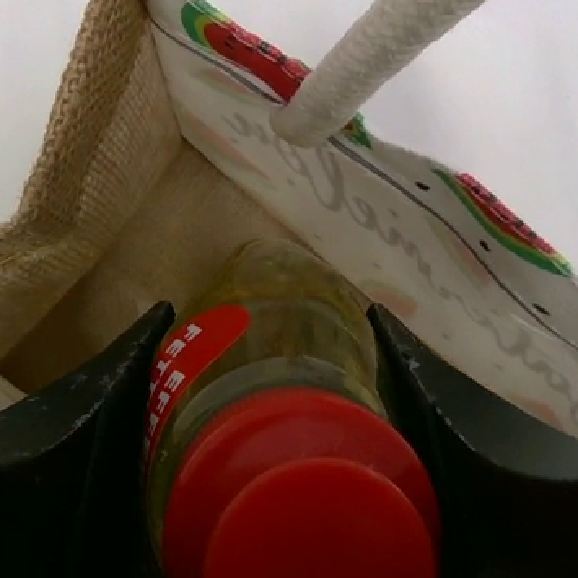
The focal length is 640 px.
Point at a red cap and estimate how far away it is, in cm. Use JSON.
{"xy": [300, 508], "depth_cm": 6.8}
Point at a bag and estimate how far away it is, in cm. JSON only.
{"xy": [474, 275], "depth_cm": 17.0}
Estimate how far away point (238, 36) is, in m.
0.13
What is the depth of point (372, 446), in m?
0.08
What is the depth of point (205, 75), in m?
0.16
